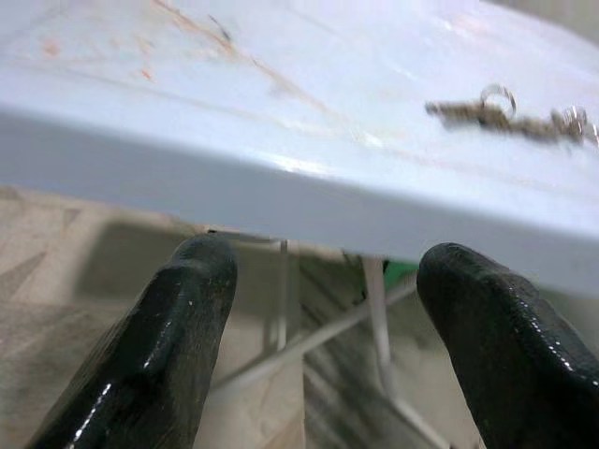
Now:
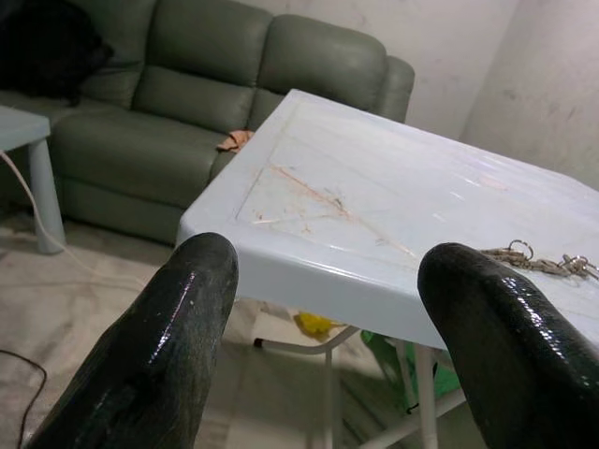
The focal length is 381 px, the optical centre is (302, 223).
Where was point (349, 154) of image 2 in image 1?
out of view
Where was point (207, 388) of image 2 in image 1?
on the gripper
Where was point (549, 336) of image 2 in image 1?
on the gripper
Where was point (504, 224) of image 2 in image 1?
[477, 75]
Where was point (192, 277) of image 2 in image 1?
on the gripper
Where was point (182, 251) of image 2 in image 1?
on the gripper
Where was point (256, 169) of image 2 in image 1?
out of view
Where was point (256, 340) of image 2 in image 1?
[209, 231]
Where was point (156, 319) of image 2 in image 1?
on the gripper
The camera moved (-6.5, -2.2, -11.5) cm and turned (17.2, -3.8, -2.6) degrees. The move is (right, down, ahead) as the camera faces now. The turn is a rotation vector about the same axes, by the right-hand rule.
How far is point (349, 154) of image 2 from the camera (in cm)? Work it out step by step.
In image 1: out of view, so can't triangulate
Depth by eye: about 55.8 cm
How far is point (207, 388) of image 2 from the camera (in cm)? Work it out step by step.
In image 1: it moves with the camera, so can't triangulate
Depth by eye: about 8.1 cm
